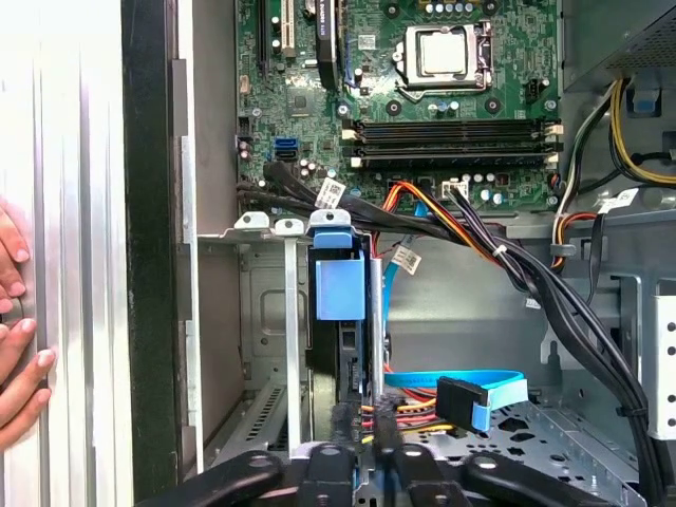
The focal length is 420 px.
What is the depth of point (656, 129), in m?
0.32
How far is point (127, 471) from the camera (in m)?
0.35
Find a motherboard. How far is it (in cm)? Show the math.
Pixel: (370, 94)
Edges: (238, 106), (558, 106)
Size in pixels = 558 - 238 = 320 px
True size ≈ 24.4 cm
Distance = focal length · true size / size in pixels = 420 · 24.4 / 320 = 32.0 cm
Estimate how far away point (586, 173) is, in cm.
32.3
